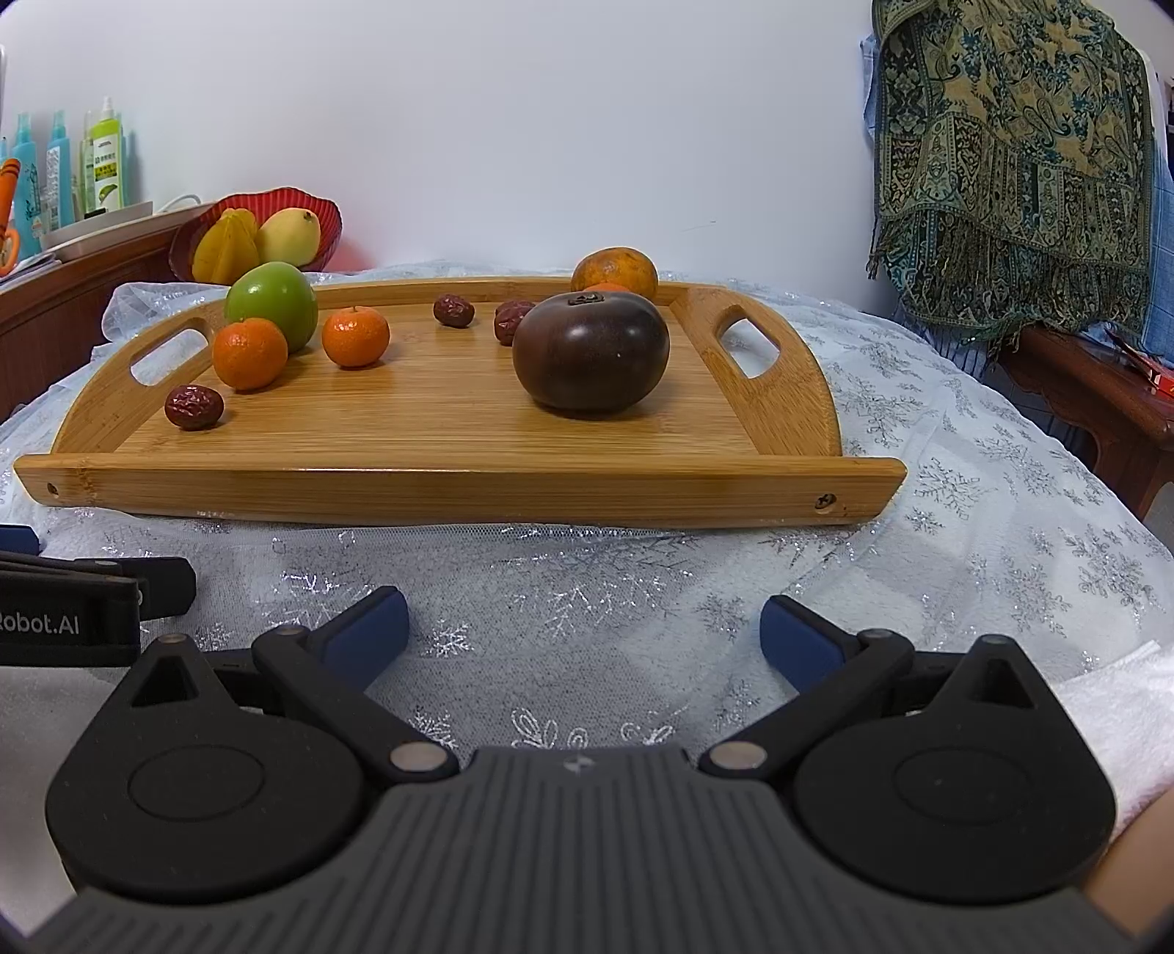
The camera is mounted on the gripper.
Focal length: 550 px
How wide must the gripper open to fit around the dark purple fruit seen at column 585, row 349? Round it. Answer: 6 cm.
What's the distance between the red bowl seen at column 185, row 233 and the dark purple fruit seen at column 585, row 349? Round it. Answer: 61 cm.
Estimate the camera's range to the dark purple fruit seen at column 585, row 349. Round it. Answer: 20 cm.
